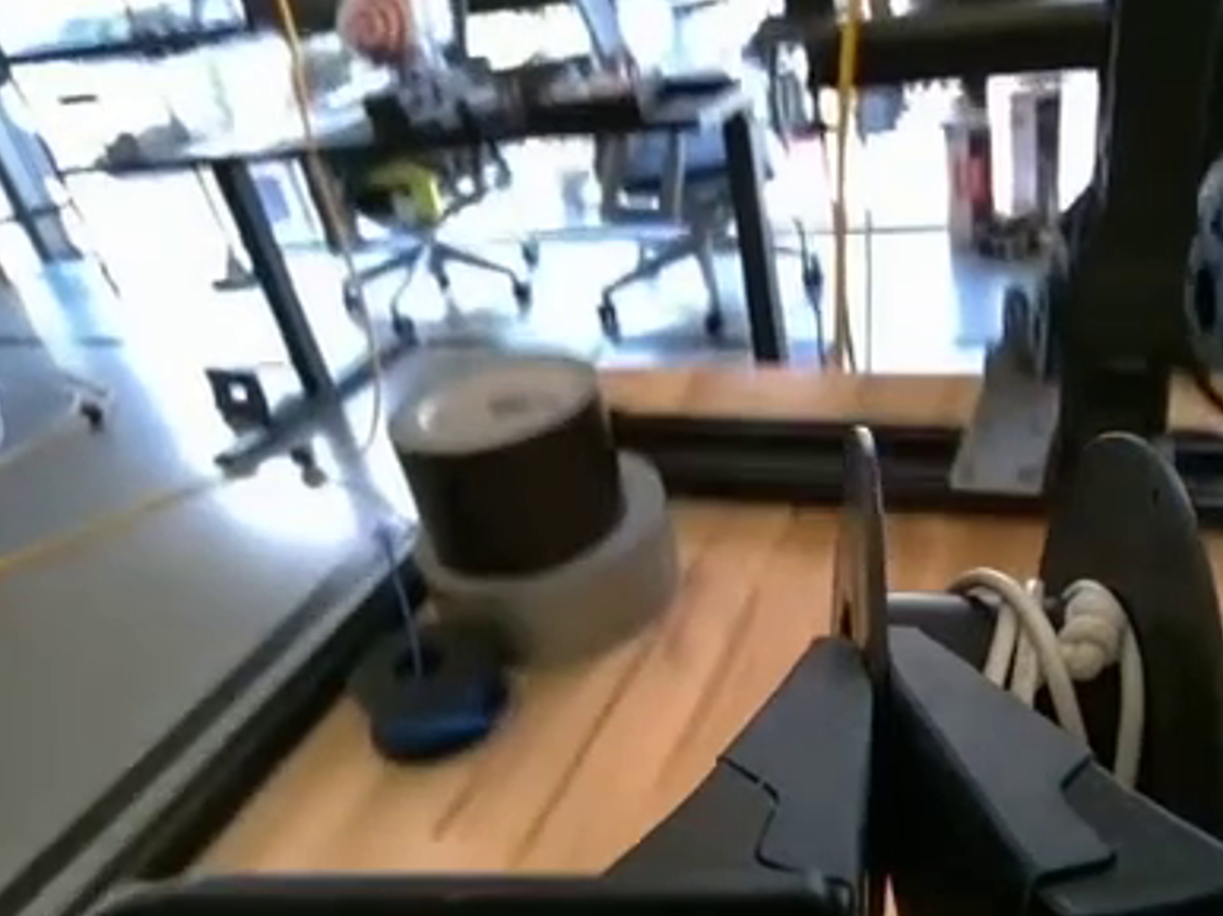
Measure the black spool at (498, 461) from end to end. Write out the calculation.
Physical span ≈ 9.8 cm
Edge pixels: (410, 484), (610, 434)
Span in pixels = √((610 − 410)² + (484 − 434)²) = 206 px
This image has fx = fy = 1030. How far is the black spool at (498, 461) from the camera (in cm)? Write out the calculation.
Distance = focal length × physical span / span in pixels = 1030 × 9.8 / 206 = 49.0 cm
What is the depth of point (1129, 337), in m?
0.493
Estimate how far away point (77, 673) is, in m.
2.060
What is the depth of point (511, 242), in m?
3.546
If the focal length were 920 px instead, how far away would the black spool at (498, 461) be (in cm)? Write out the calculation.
Distance = focal length × physical span / span in pixels = 920 × 9.8 / 206 = 43.8 cm
